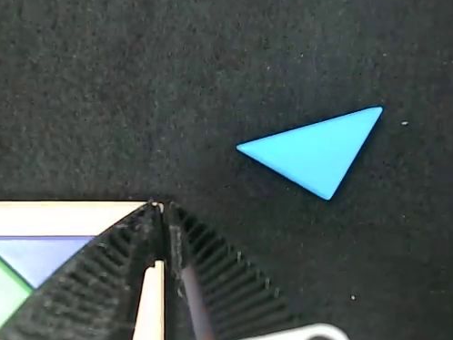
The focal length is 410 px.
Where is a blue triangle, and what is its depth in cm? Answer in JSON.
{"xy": [314, 153], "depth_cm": 13.7}
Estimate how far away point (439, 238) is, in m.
0.14
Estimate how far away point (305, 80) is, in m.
0.14
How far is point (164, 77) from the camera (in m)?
0.14
